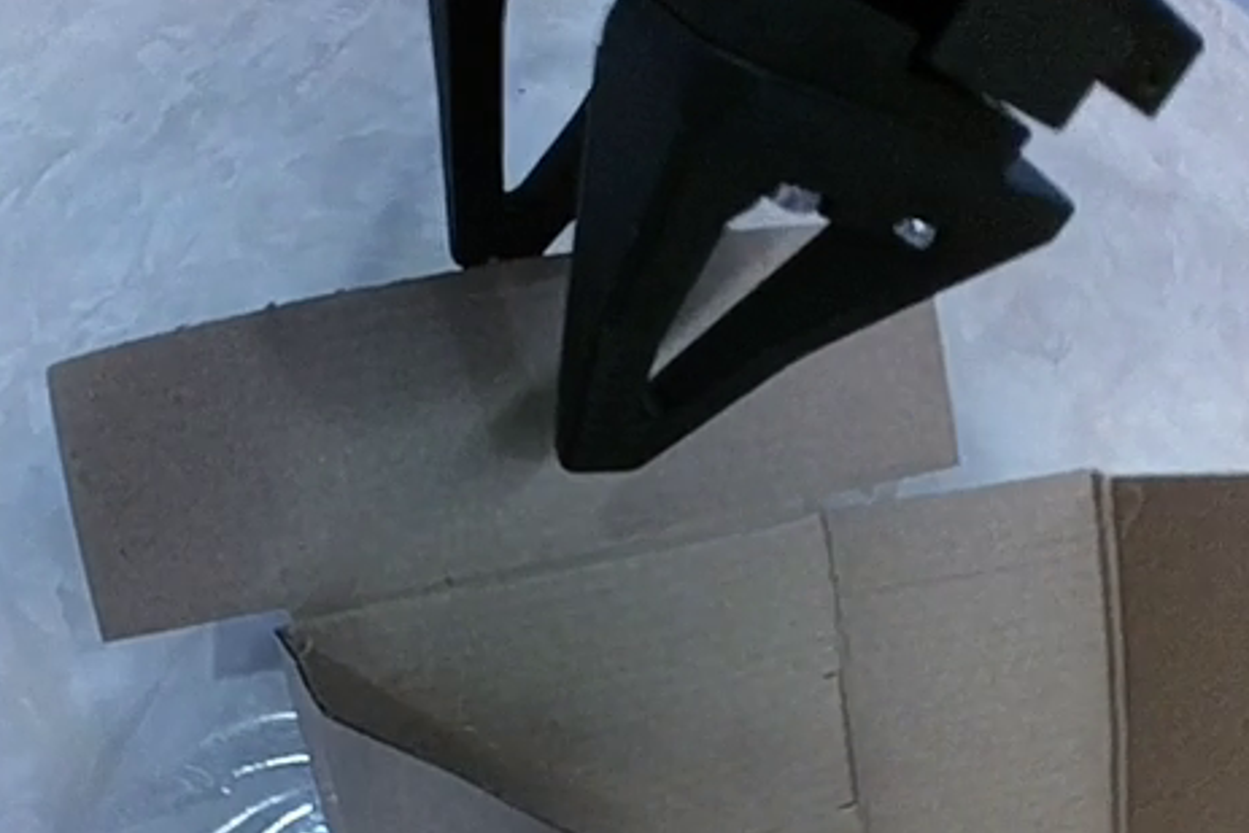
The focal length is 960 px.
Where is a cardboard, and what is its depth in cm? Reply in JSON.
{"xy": [346, 448], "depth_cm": 16.8}
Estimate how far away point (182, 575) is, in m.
0.166
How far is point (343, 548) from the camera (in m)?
0.171
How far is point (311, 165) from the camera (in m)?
0.265
